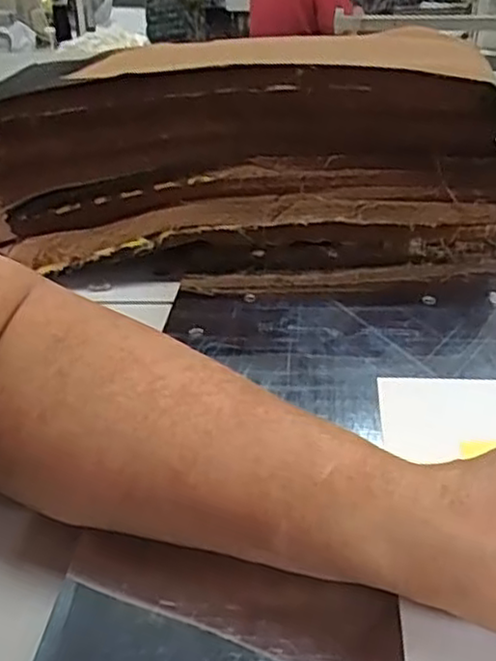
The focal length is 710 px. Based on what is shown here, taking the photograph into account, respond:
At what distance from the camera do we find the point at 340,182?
54.1cm

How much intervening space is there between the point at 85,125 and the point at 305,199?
0.171 meters

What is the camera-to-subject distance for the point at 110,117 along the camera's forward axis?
1.738ft

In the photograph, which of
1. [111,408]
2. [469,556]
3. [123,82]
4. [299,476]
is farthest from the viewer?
[123,82]

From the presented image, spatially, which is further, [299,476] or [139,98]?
[139,98]

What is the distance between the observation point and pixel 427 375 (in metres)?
0.385

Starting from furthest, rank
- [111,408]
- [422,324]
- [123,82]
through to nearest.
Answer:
[123,82], [422,324], [111,408]

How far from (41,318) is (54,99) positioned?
0.276 m

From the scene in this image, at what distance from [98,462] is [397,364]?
0.191 metres

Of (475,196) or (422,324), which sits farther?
(475,196)

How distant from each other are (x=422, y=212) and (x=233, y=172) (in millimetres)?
148

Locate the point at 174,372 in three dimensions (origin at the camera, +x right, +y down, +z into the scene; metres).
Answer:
(-0.030, 0.018, 0.294)

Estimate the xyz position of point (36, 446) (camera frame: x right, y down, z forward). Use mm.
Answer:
(-85, 47, 291)

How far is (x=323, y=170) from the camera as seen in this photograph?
21.23 inches

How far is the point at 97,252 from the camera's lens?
53.6 cm

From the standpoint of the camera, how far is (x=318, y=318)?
0.447 metres

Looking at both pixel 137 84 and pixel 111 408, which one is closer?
pixel 111 408

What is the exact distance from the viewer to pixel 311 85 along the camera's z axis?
1.710ft

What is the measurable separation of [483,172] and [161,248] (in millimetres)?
251

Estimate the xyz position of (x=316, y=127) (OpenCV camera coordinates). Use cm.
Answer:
(5.1, -15.1, 52.7)

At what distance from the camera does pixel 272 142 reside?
1.756 feet

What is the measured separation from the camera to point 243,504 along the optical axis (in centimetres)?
25.4

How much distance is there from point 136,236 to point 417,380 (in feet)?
0.811
